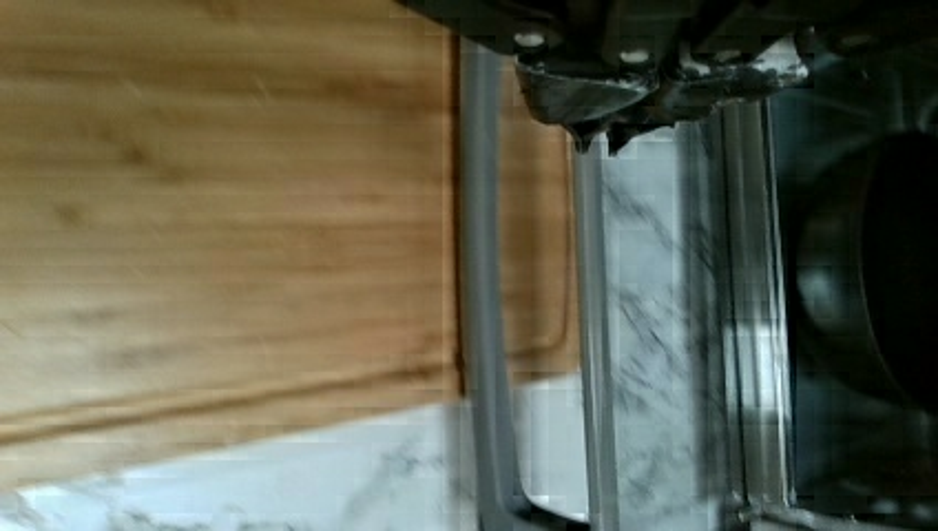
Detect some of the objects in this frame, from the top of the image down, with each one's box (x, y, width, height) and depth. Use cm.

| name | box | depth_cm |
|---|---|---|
| wooden cutting board | [0, 0, 575, 487] | 25.7 |
| black pot | [796, 133, 142, 281] | 36.7 |

